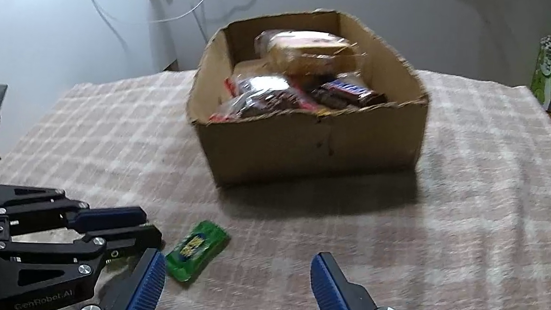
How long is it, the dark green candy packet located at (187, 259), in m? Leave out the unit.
0.044

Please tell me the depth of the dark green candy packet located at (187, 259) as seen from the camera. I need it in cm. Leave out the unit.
17.1

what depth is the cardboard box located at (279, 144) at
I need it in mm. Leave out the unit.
174

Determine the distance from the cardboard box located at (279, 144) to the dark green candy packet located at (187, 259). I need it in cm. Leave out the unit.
9.0

